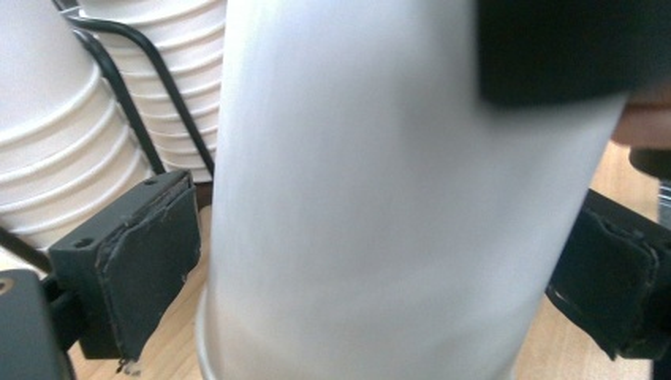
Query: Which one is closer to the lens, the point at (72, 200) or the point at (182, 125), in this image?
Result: The point at (72, 200).
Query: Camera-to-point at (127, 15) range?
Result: About 6.8 inches.
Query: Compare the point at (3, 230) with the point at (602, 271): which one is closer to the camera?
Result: The point at (602, 271).
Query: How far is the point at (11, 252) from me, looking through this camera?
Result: About 5.9 inches.
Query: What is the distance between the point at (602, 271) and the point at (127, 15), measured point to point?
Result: About 8.5 inches.
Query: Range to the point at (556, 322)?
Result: About 7.1 inches.
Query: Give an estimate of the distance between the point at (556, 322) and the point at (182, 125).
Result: About 9.5 inches.
